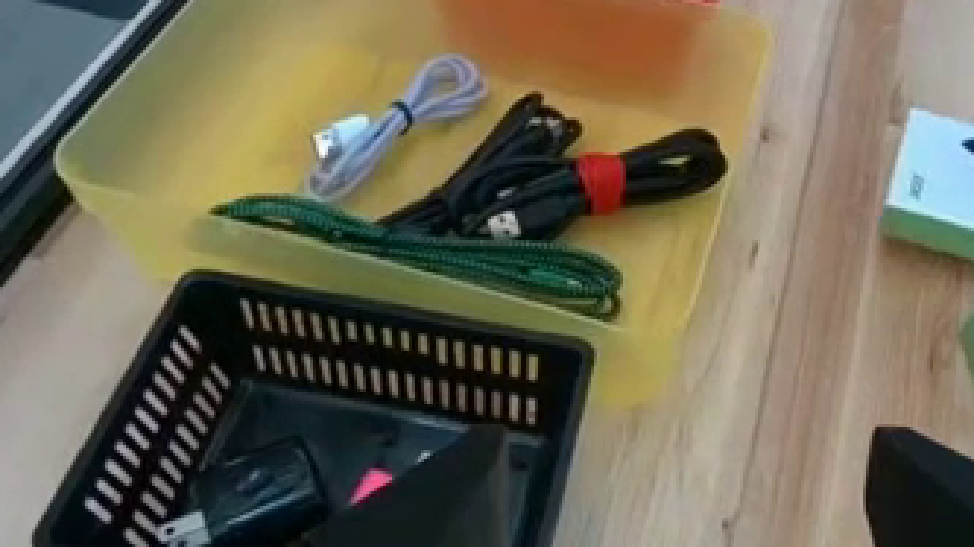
Relative to the photo, should the yellow bin located at column 299, row 39 be pushed down or up so it arrives at the black basket located at column 267, row 358?

Down

Looking at this image, if the gripper moves 70 centimeters forward, will the fingertips travel beyond the yellow bin located at column 299, row 39? Write 1 for yes and 0 for no.

1

Would the gripper fingertips undershoot the black basket located at column 267, row 358 given a forward move of 50 centimeters? Write 1 for yes and 0 for no.

0

In the frame, are the gripper jaws left or right of the black basket located at column 267, row 358?

Right

